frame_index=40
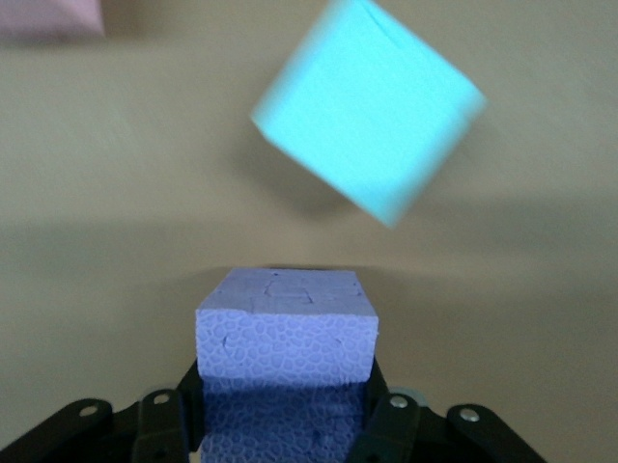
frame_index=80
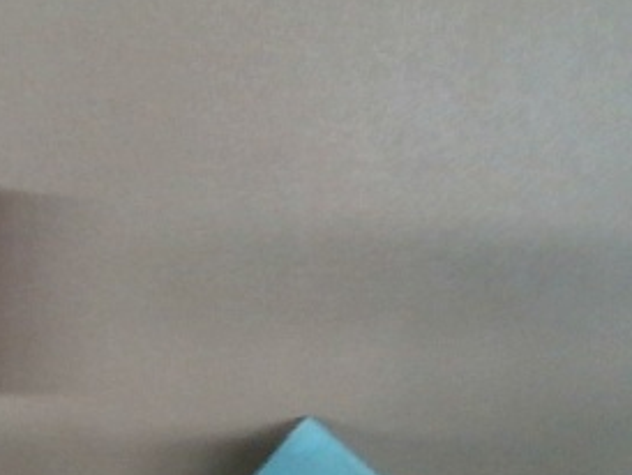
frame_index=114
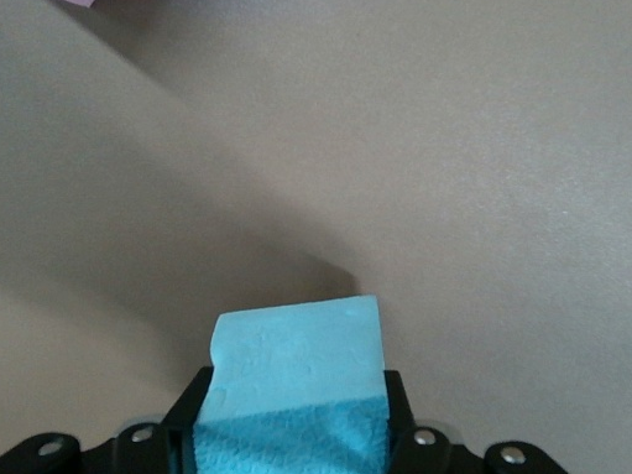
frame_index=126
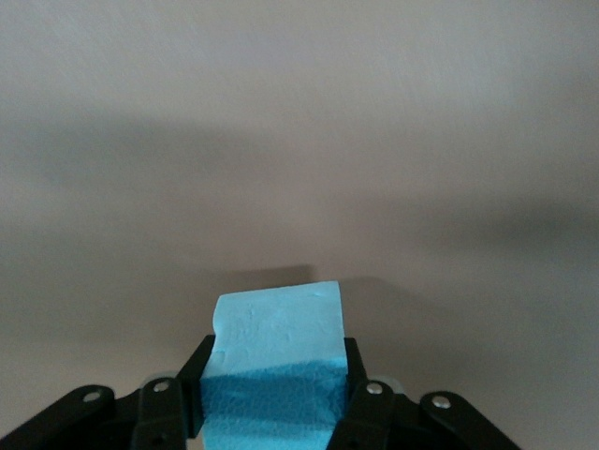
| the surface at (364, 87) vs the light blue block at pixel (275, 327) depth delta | 3.9cm. |
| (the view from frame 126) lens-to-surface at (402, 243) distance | 20.1cm. |
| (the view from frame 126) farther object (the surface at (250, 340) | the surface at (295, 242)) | The surface at (295, 242). |
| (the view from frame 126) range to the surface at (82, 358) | 22.6cm. |
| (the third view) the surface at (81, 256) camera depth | 18.7cm. |
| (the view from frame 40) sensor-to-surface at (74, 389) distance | 21.5cm. |
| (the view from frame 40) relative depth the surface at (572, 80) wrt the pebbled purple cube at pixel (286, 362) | 6.2cm. |
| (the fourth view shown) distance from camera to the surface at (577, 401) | 22.8cm. |
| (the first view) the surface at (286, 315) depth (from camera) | 12.4cm. |
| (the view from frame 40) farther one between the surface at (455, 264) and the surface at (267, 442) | The surface at (455, 264). |
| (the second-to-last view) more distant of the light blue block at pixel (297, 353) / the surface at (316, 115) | The surface at (316, 115). |
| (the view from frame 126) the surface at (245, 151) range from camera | 18.8cm. |
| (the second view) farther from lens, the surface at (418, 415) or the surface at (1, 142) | The surface at (418, 415). |
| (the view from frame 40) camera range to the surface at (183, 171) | 19.5cm. |
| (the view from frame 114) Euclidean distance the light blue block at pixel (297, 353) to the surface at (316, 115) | 8.2cm. |
